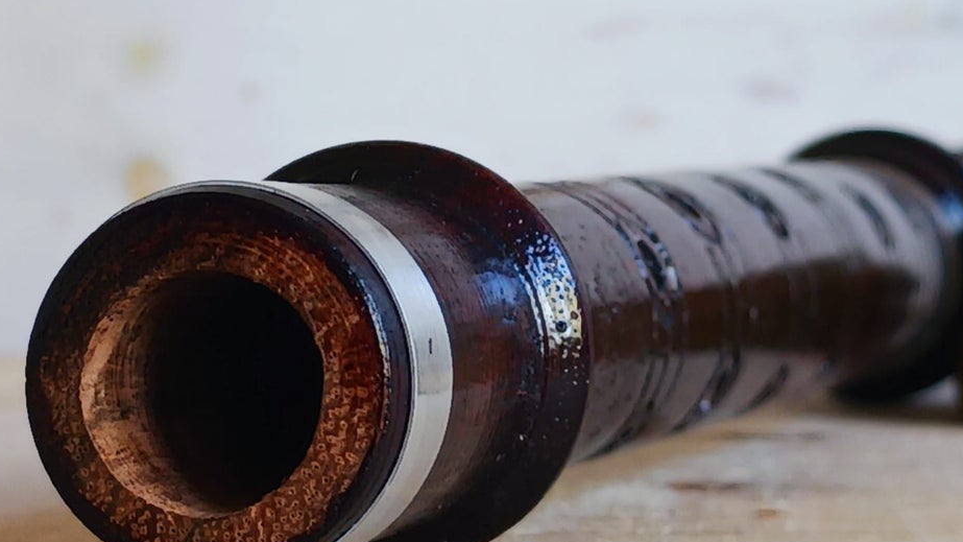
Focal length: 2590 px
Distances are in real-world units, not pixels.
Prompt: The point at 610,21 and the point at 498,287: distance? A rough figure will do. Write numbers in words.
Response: thirty centimetres

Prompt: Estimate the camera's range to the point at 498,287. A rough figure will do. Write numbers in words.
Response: twenty-two centimetres

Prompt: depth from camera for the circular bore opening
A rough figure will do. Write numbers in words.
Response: twenty-one centimetres

